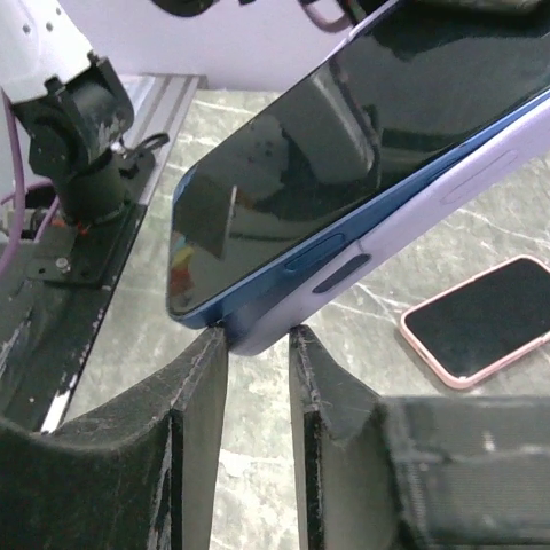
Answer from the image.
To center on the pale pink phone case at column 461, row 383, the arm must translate right.
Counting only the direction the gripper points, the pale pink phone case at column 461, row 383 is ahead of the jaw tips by 0.092 meters.
